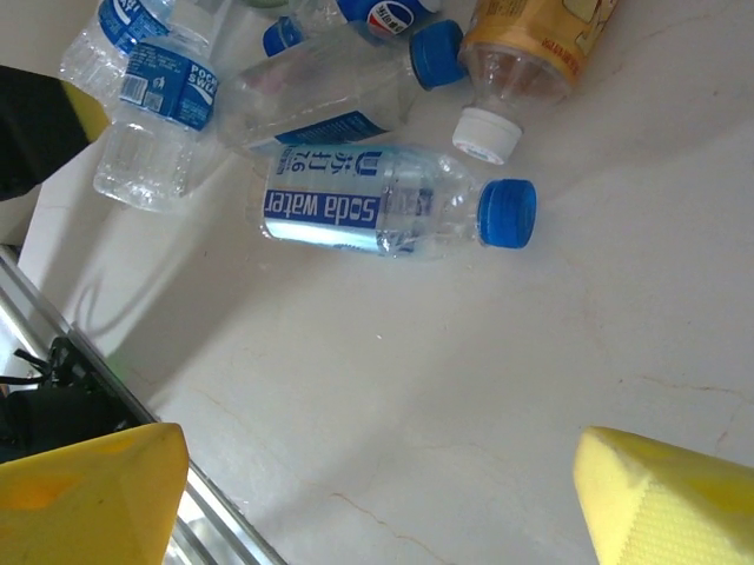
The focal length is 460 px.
Measured across, the white cap at pixel (485,135) comes to three centimetres.
The scene depth at the dark blue label at pixel (163,81) is thirty-four centimetres.
The distance between the lens and the blue cap at pixel (509,200) is twenty-one centimetres.
